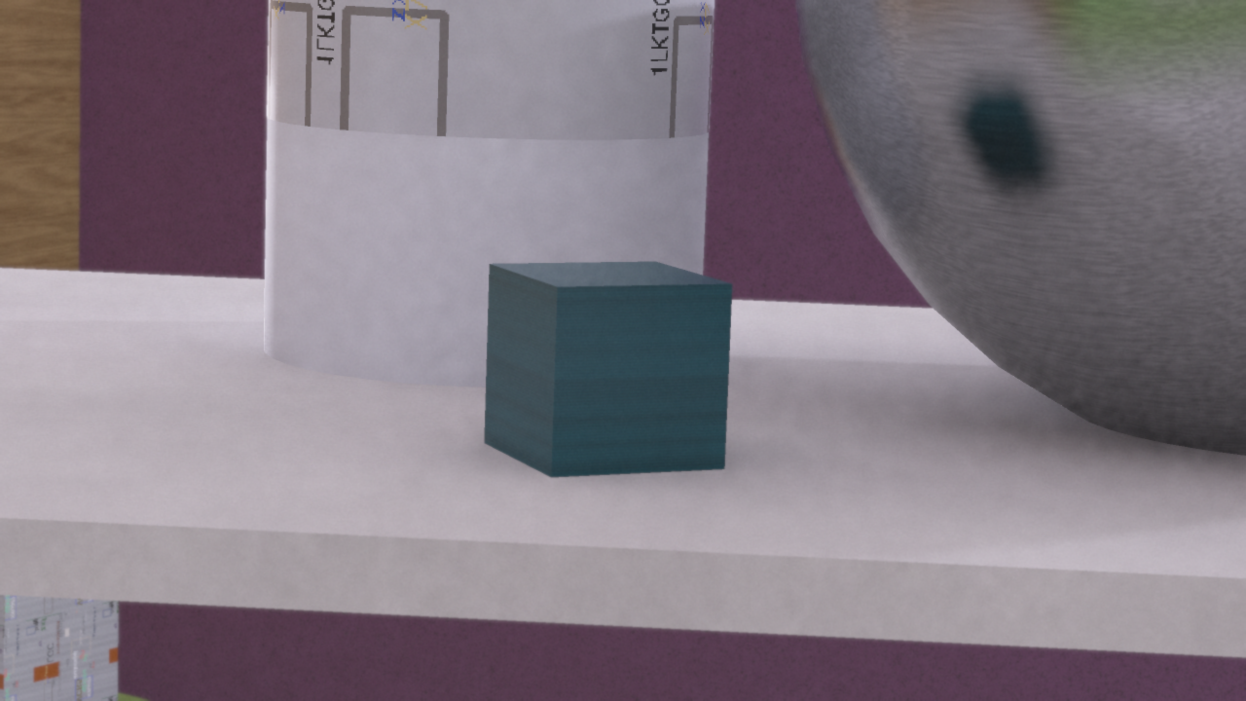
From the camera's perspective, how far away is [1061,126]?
0.360 metres

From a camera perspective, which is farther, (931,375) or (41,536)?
(931,375)

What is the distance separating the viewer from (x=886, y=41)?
1.250 ft

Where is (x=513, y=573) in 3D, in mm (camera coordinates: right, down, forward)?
(-13, 27, 321)

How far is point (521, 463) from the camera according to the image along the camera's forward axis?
14.55 inches

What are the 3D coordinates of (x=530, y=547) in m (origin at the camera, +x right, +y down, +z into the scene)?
(-0.011, 0.023, 0.320)

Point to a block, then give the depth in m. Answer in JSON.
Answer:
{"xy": [607, 367], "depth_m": 0.361}

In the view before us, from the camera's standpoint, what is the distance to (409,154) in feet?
1.406

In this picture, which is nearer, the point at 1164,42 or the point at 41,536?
the point at 41,536

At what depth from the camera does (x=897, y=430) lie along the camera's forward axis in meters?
0.406

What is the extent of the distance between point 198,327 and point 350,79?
3.00 inches

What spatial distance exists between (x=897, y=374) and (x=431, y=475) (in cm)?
12.7

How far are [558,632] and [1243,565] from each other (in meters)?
3.848

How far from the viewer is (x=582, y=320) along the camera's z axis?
359 millimetres

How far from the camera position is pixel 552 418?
0.360 m

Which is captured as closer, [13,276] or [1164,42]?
[1164,42]

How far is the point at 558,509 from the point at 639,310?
0.035m

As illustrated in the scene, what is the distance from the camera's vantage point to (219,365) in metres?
0.445
